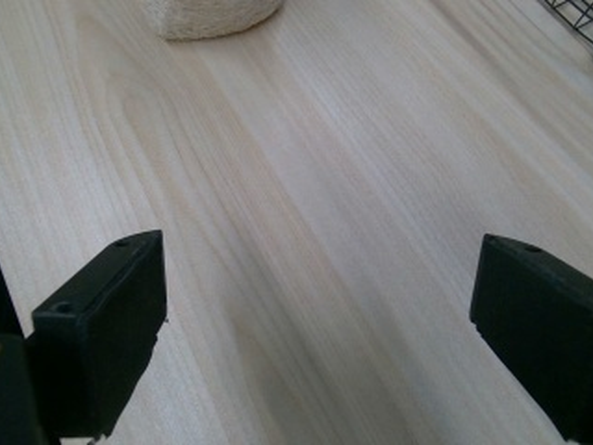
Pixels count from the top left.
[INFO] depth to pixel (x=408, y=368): 13 centimetres
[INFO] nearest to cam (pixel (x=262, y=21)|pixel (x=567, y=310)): Pixel (x=567, y=310)
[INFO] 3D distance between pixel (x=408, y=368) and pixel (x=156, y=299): 8 centimetres
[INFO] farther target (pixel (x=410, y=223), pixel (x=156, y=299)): Pixel (x=410, y=223)
